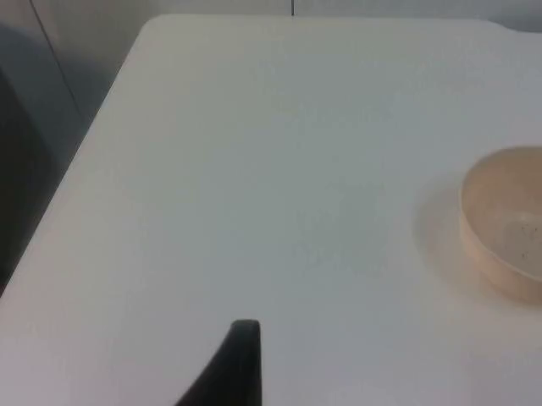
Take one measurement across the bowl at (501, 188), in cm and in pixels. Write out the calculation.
True span ~ 12.4 cm
Edges: (501, 150), (501, 290)
Span in the image = 290 - 150 = 140 px
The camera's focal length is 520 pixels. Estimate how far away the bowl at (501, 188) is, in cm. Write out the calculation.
Depth = focal length * true span / span in the image = 520 * 12.4 / 140 = 46.1 cm
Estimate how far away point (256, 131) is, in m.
0.591
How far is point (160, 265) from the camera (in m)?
0.475
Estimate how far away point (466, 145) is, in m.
0.562
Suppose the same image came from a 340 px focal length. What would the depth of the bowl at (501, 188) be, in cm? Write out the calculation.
Depth = focal length * true span / span in the image = 340 * 12.4 / 140 = 30.1 cm
